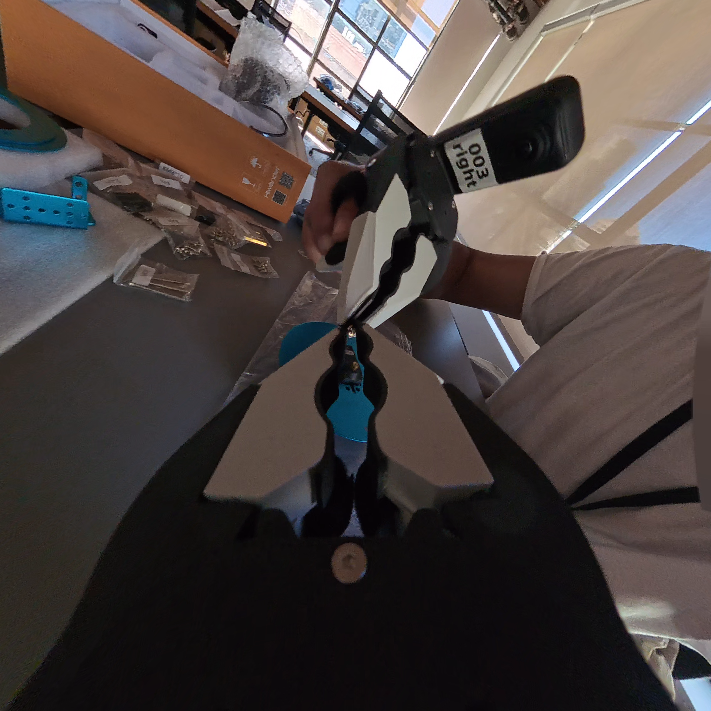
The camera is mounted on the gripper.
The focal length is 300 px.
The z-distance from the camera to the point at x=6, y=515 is 12.1 cm.
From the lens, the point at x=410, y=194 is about 19.3 cm away.
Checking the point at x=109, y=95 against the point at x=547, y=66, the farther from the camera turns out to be the point at x=547, y=66.
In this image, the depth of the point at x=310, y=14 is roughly 447.0 cm.
